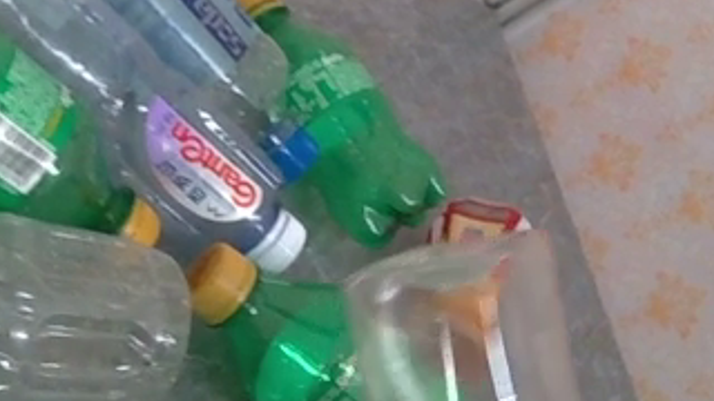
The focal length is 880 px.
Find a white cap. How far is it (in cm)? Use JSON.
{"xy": [280, 250], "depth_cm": 38.9}
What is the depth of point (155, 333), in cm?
28.6
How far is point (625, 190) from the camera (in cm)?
80.3
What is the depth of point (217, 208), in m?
0.364
